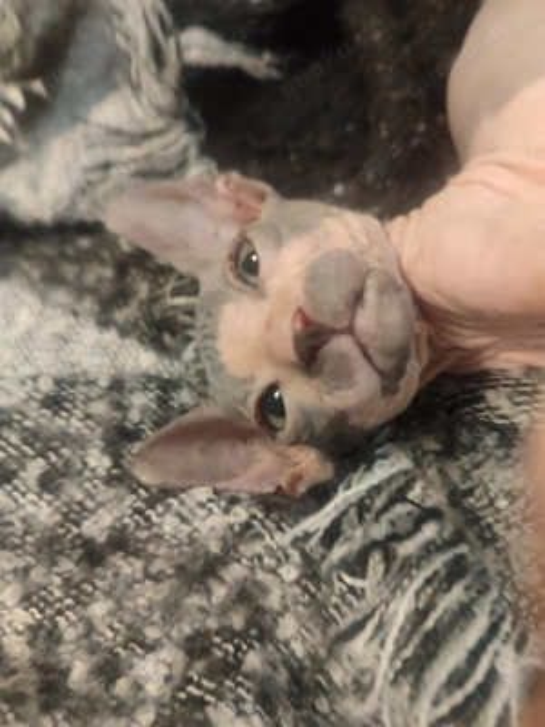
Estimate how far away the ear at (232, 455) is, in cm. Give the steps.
Edge pixels: (134, 452), (333, 465)
Real size ≈ 8.2 cm
Apparent size = √((333 - 134)² + (465 - 452)²) = 199 px
Focal length ≈ 520 px
Depth = focal length × real size / apparent size = 520 × 8.2 / 199 = 21.4 cm
